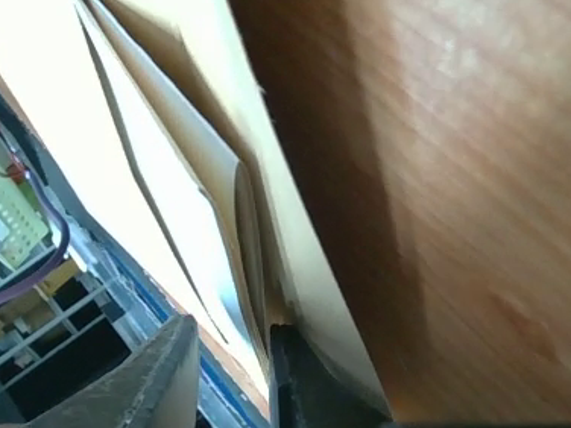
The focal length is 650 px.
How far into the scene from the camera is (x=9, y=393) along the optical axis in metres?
4.041

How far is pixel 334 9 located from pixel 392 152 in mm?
16

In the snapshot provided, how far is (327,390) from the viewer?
9.8cm

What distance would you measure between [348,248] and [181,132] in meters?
0.030

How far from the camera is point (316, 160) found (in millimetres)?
87

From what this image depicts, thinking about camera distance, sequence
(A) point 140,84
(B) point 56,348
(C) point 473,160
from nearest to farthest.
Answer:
(C) point 473,160
(A) point 140,84
(B) point 56,348

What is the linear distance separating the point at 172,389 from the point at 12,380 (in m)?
4.503

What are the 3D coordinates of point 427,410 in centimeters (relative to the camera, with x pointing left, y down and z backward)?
(-2.4, 3.4, -11.2)

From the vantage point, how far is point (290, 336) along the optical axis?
12.6 centimetres

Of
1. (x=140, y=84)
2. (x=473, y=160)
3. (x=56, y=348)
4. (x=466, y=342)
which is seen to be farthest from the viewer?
(x=56, y=348)

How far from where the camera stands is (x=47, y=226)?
3.234ft

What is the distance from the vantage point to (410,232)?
3.08 inches

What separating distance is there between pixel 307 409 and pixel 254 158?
36 mm

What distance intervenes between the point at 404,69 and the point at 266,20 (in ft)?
0.071

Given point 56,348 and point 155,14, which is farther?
point 56,348

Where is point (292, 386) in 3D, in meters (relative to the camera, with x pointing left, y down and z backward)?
(-0.001, 0.027, -0.099)

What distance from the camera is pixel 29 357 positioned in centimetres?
435.9

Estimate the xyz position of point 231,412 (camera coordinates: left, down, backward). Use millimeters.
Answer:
(38, 137, -442)

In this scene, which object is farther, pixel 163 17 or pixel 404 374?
pixel 404 374

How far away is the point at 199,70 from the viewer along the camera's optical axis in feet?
0.292

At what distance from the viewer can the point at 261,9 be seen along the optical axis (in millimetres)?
75

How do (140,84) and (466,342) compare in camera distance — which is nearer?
(466,342)
